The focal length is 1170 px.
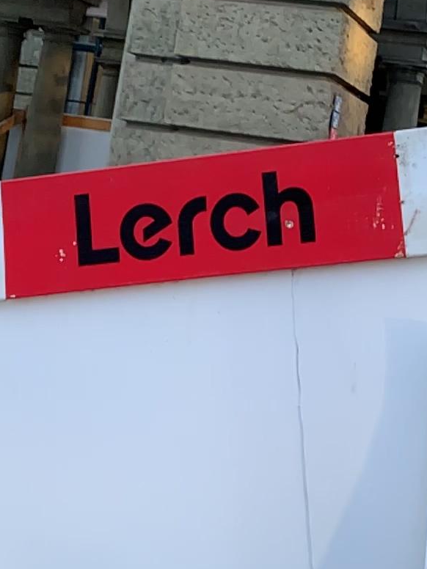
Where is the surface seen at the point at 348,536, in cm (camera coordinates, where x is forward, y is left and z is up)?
(137, -15, -28)

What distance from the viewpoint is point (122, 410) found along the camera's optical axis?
1.46 m

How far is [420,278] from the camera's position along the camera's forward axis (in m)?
1.34

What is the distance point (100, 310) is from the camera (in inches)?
57.8

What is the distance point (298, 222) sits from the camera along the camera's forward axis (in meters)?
1.37

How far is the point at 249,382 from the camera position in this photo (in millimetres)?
1415

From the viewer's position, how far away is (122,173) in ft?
4.74

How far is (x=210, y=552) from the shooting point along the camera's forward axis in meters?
1.43

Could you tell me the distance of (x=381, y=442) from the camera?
1.36 metres

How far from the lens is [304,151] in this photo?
4.56 ft
